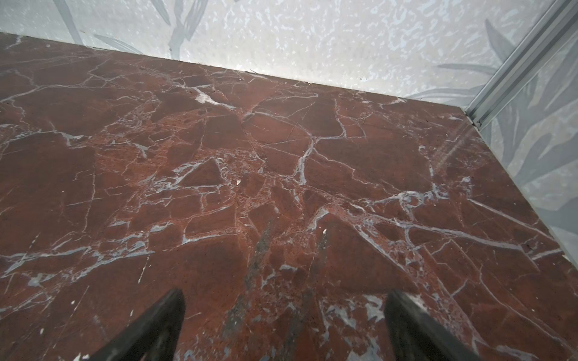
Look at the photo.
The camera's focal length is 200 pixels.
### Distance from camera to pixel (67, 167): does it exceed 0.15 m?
Yep.

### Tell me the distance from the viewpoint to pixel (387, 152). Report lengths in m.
That's 0.272 m.

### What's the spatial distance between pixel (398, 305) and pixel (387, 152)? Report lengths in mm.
Looks like 228 mm.

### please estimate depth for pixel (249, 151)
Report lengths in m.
0.251 m, roughly.

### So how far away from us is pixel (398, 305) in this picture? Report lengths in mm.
Depth: 82 mm.

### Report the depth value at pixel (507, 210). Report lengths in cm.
23.1 cm, roughly.

